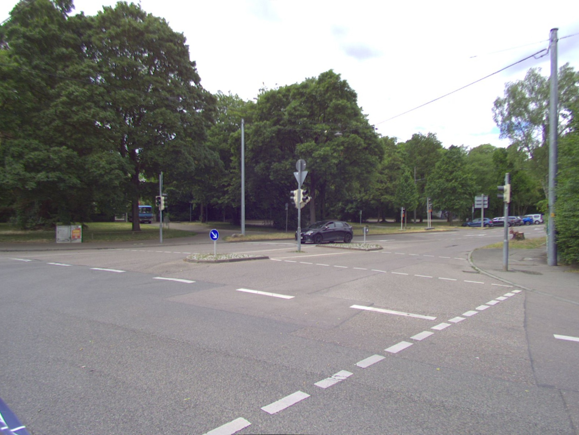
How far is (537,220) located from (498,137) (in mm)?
39779

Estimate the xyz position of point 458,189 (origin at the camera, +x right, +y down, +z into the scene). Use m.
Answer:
(23.28, -3.82, 50.88)

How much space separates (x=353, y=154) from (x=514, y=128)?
1310cm

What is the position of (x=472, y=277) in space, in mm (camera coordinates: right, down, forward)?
(5467, 1751, 11075)

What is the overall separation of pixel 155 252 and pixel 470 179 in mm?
48503

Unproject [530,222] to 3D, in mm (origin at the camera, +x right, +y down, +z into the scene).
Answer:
(38069, 826, 58644)

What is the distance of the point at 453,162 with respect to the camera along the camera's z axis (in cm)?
5226

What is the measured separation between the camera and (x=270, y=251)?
58.2 ft

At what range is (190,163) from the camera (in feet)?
84.1

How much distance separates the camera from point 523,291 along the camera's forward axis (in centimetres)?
906

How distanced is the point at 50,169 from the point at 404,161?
52.5 m

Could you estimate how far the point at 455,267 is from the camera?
13.6m

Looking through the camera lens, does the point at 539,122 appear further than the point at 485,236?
No

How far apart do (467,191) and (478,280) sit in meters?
45.3

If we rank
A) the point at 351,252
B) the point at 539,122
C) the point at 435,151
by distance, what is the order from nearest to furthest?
the point at 351,252 < the point at 539,122 < the point at 435,151

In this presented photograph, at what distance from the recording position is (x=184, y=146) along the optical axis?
1054 inches

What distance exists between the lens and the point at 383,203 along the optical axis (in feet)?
204

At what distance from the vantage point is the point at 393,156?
53.5 meters

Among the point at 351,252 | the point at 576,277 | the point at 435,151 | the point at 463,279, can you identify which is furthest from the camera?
the point at 435,151

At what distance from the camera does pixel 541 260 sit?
16.2 m

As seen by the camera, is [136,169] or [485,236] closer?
[136,169]

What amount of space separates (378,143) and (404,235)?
966 centimetres

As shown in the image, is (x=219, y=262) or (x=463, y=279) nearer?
(x=463, y=279)
